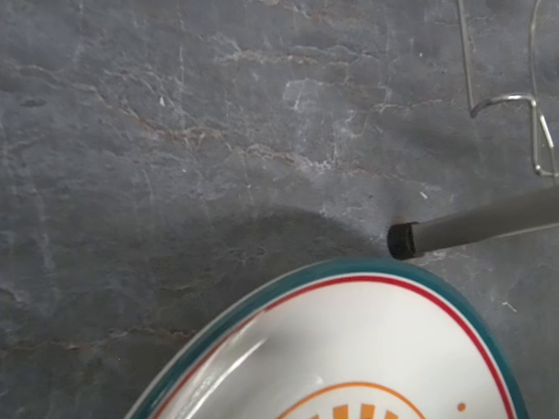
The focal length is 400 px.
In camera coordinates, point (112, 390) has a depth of 10.3 centimeters.
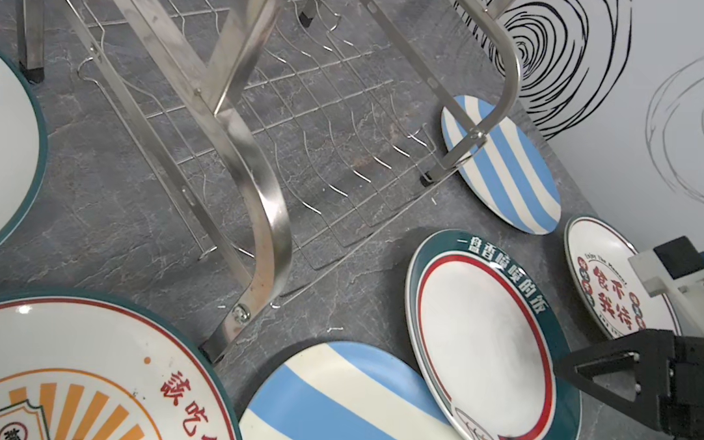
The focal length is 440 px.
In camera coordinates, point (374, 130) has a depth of 49.1 centimeters.
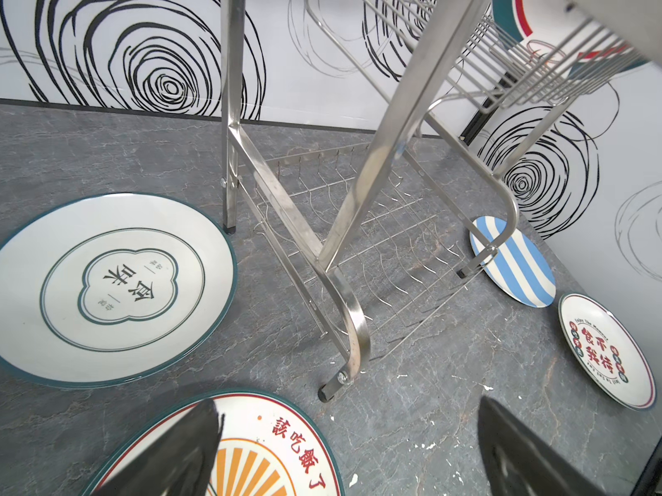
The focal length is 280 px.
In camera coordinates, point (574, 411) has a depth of 39.1 centimeters.
